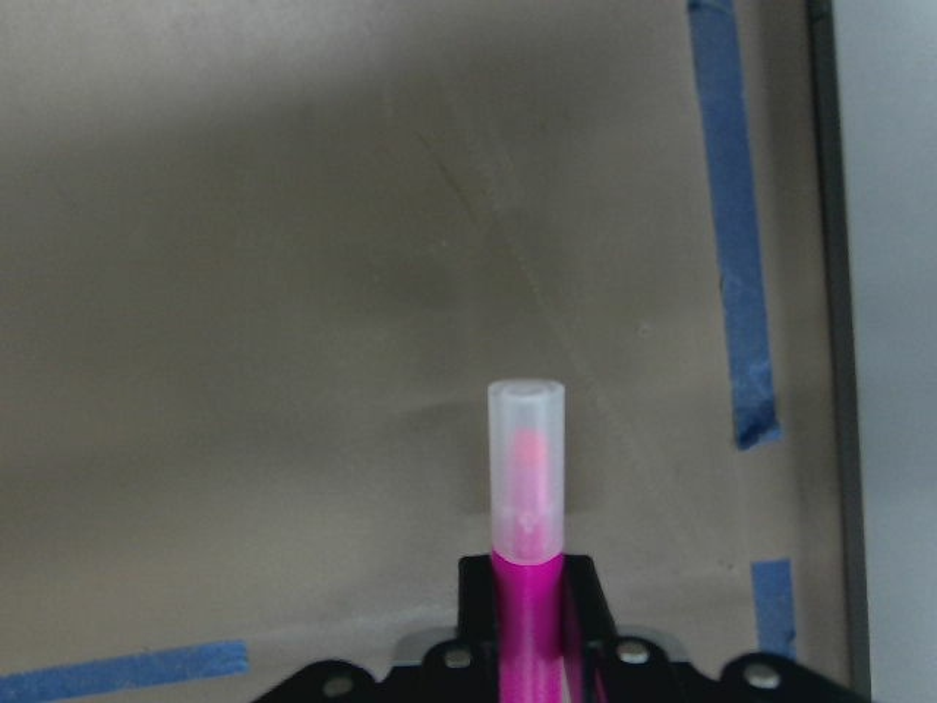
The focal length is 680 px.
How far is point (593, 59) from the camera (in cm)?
15.0
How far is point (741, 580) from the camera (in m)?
0.175
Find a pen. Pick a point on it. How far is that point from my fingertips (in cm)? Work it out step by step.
Where the fingertips would meet: at (525, 597), depth ≈ 16.0 cm
Pen: at (524, 406), depth ≈ 14.0 cm
Forward = object depth − fingertip depth = 14.0 − 16.0 = -2.0 cm
Right of the fingertips ≈ -0.2 cm
Down from the fingertips ≈ -4.7 cm
Total distance = √(forward² + right² + down²) = √((-2.0)² + (-0.2)² + (-4.7)²) = 5.1 cm
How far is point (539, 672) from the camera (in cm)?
13.9
